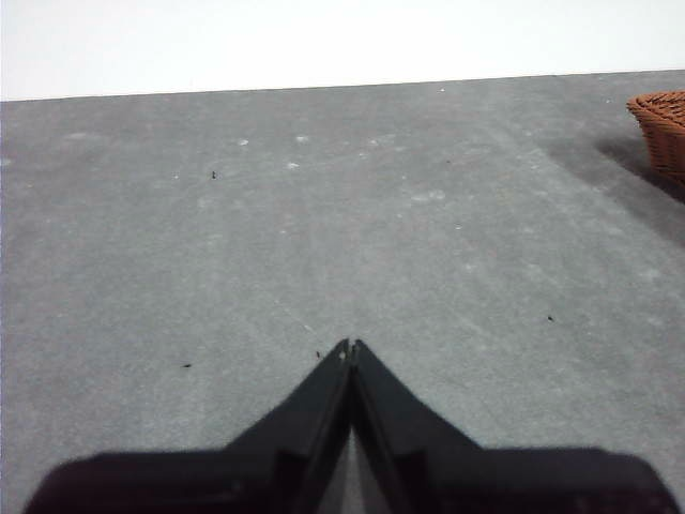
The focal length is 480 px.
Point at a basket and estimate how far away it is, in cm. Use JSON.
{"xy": [659, 111], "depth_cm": 43.5}
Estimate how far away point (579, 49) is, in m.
0.744
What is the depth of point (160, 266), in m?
0.345
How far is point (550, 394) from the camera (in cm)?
25.5
